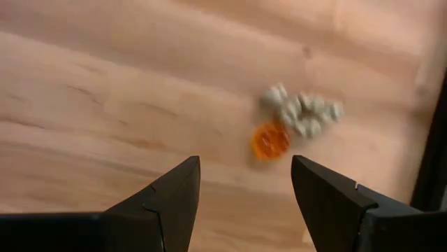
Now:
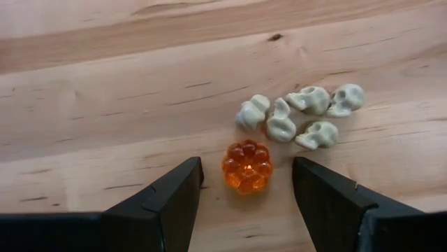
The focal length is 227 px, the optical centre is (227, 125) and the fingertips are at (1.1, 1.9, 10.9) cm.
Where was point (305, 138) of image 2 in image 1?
[301, 126]
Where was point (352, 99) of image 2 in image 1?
[336, 113]
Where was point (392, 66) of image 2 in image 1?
[366, 103]
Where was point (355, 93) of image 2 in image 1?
[338, 110]
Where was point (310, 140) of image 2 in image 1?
[303, 128]
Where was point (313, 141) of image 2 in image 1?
[304, 130]
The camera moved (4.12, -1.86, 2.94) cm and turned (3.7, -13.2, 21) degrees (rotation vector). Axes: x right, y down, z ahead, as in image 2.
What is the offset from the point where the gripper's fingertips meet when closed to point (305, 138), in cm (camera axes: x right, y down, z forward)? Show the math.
Same point in image 1: (301, 126)
Lens distortion: small
Corrected for the turn = (301, 126) rotated by (-3.7, 13.2, -21) degrees = (361, 102)
Disparity in x = 361 - 305 = 56 px
Pixels from centre = 361 - 227 = 134 px
Depth = (focal length * move right - pixels from centre * move ahead) / disparity = (227 * 4.12 - 134 * 2.94) / 56 = (935.24 - 393.96) / 56 = 541.28 / 56 = 9.7 cm
Right of the camera = (x - centre x) * depth / focal length = (305 - 227) * 9.7 / 227 = 3.3 cm
Down from the camera = (y - centre y) * depth / focal length = (138 - 125) * 9.7 / 227 = 0.6 cm
From the fingertips = (right, down, depth) - fingertips = (3.3, 0.6, 9.7) - (1.1, 1.9, 10.9) = (2.2, -1.3, -1.2) cm
If I closed now, would that point be between the fingertips? maybe
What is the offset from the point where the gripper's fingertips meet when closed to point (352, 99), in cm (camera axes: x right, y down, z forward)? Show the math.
Same point in image 1: (336, 113)
Lens distortion: small
Corrected for the turn = (336, 113) rotated by (-3.7, 13.2, -21) degrees = (396, 73)
Disparity in x = 396 - 352 = 44 px
Pixels from centre = 396 - 227 = 169 px
Depth = (focal length * move right - pixels from centre * move ahead) / disparity = (227 * 4.12 - 169 * 2.94) / 44 = (935.24 - 496.86) / 44 = 438.38 / 44 = 10.0 cm
Right of the camera = (x - centre x) * depth / focal length = (352 - 227) * 10.0 / 227 = 5.5 cm
Down from the camera = (y - centre y) * depth / focal length = (99 - 125) * 10.0 / 227 = -1.1 cm
From the fingertips = (right, down, depth) - fingertips = (5.5, -1.1, 10.0) - (1.1, 1.9, 10.9) = (4.4, -3.0, -0.9) cm
If I closed now, would that point be between the fingertips? no
